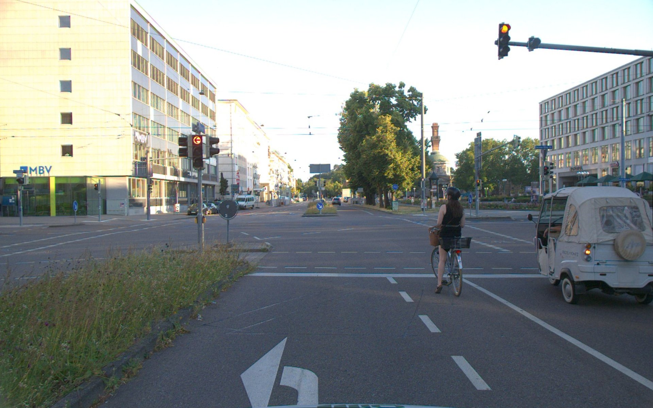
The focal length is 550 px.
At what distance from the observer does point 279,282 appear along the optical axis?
33.4 ft

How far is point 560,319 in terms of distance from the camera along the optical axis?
728cm

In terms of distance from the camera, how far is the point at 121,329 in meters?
5.67

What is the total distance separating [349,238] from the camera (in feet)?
71.4

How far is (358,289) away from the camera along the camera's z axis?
31.7ft

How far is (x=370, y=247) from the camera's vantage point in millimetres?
18268

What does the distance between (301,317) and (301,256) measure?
8.20 m

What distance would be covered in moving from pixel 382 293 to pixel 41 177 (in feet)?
179

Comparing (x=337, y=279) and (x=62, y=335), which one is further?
(x=337, y=279)

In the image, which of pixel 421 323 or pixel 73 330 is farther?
pixel 421 323

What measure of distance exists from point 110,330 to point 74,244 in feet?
59.1

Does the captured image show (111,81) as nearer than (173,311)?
No

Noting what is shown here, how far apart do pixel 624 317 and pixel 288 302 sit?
4.69 meters

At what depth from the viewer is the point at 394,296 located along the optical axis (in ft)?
29.4

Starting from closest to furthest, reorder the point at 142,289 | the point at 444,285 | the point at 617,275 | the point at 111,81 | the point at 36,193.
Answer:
the point at 142,289 → the point at 617,275 → the point at 444,285 → the point at 36,193 → the point at 111,81

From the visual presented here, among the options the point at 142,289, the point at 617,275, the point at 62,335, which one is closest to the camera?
the point at 62,335

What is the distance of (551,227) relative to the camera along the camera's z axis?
9.52 meters

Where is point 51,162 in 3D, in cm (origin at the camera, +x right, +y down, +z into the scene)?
(-3034, -395, 5934)

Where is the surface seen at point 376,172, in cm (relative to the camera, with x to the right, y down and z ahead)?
(545, -321, 6683)

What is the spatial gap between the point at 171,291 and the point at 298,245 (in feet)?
38.1

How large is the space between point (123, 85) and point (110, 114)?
11.0ft

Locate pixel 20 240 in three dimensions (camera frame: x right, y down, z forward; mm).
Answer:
(-13684, 1687, 24147)

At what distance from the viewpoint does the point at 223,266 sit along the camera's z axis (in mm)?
9618
